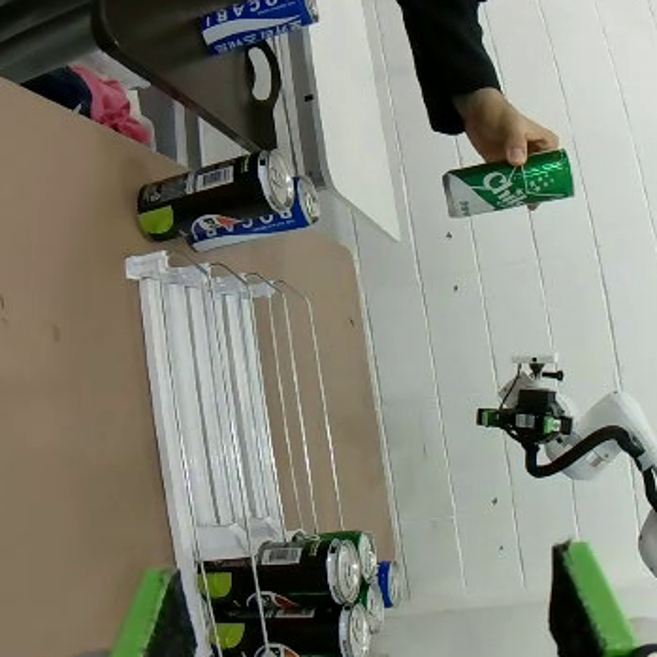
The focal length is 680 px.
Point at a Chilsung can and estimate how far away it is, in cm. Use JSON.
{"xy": [309, 637], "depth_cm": 53.4}
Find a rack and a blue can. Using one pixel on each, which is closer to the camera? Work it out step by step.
Rack: at (230, 383), depth ≈ 69.9 cm
Blue can: at (209, 232), depth ≈ 61.3 cm
Compare the depths: 61.3 < 69.9
Closer to the camera: blue can
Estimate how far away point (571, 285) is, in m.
2.07
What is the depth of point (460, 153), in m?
2.17
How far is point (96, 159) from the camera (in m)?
0.52
